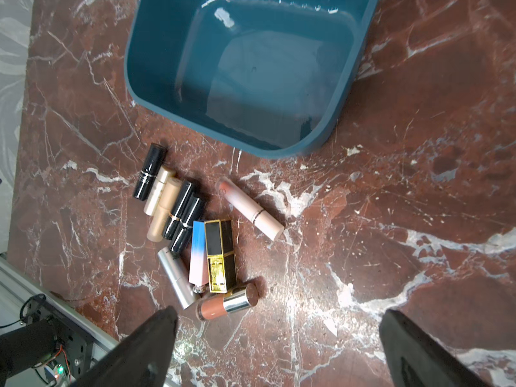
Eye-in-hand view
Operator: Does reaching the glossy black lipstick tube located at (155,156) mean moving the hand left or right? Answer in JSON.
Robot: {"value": "left"}
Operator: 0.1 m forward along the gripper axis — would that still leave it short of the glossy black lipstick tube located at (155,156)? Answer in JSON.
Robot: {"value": true}
